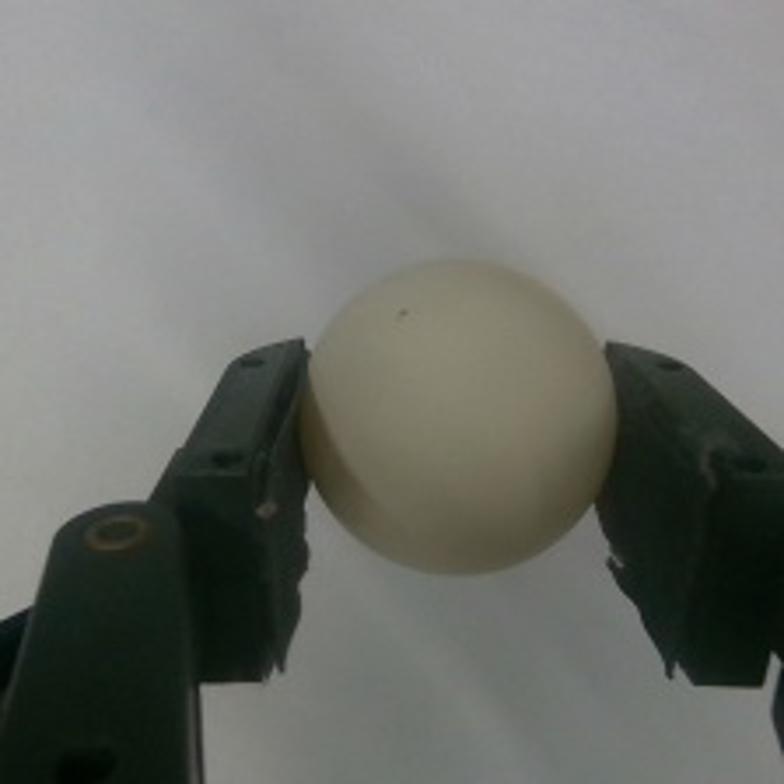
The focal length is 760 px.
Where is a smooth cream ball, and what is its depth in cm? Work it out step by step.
Position in the image: (446, 509)
Endpoints: (302, 418), (614, 418)
Size in pixels = 614 − 302 = 312 px
True size ≈ 3.7 cm
Distance = focal length × true size / size in pixels = 760 × 3.7 / 312 = 9.0 cm
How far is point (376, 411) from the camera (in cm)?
8.5
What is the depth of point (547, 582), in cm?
19.7
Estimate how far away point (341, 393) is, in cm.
8.9
